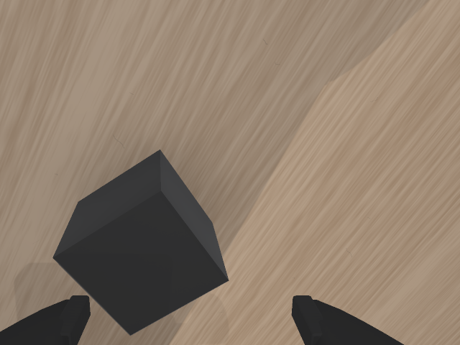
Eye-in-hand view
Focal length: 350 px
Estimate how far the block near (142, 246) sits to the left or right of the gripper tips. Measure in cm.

2.0 centimetres to the left.

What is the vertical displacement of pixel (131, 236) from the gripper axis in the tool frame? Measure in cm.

1.3 centimetres up.

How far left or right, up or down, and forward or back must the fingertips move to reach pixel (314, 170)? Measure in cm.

7.2 centimetres to the right, 2.7 centimetres up, 9.1 centimetres forward.

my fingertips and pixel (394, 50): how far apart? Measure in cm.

16.4 centimetres.

